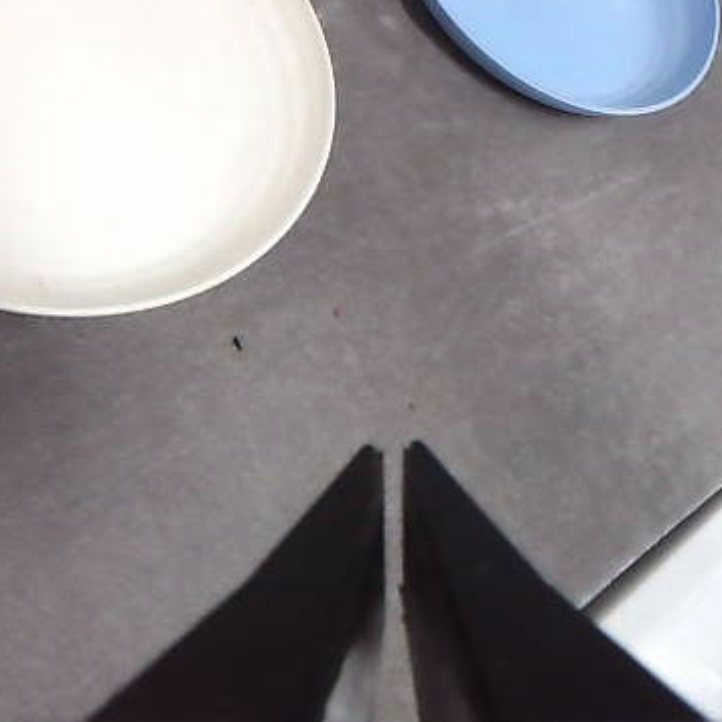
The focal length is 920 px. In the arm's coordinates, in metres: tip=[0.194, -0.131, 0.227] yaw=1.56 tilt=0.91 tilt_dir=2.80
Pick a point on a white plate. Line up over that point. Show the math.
White plate: at (29, 65)
Spot straight below the gripper: (144, 628)
Error right in the picture ≈ -0.069 m
Error up in the picture ≈ 0.190 m
Picture right, in the arm's axes = (cos(yaw), sin(yaw)) = (cos(1.56), sin(1.56)) = (0.011, 1.000)
Picture up, in the arm's axes = (-sin(yaw), cos(yaw)) = (-1.000, 0.011)
Move = error right × picture right + error up × picture up = -0.069 × (0.011, 1.000) + 0.190 × (-1.000, 0.011) = (-0.191, -0.067) m
New position = tip + move = (0.194, -0.131) + (-0.191, -0.067) = (0.003, -0.198) m
Distance to move = √((-0.191)² + (-0.067)²) = 0.202 m
Already lined up (within 0.02 m)? 0.202 ≥ 0.02, so no
